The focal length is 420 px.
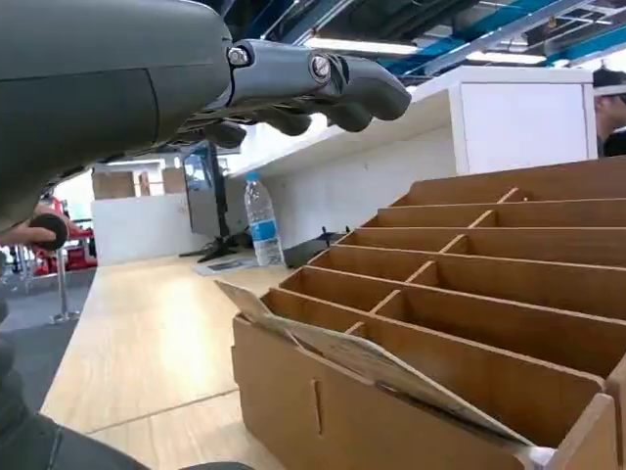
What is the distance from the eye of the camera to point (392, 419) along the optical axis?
0.438 ft

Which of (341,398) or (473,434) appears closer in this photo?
(473,434)

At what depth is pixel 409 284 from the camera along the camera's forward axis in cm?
18.9

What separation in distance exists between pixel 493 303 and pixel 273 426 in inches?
4.88

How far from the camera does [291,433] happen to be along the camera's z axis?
0.19 meters

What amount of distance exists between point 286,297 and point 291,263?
604 mm

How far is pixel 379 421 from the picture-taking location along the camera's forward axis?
5.48 inches

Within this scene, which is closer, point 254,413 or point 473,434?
point 473,434

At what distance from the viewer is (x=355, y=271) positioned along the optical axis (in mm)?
252

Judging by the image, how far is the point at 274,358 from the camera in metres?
0.20

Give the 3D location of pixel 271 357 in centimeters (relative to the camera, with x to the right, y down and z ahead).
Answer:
(-2.0, 5.9, 20.1)

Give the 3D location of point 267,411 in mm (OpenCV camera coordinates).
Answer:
(-23, 90, 212)

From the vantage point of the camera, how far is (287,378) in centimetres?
18.9

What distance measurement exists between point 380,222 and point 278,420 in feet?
0.47

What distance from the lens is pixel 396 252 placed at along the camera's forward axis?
22.4 cm

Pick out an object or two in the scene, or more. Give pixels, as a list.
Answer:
- rack (514, 294)
- water bottle (262, 225)

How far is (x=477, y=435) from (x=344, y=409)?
0.187ft
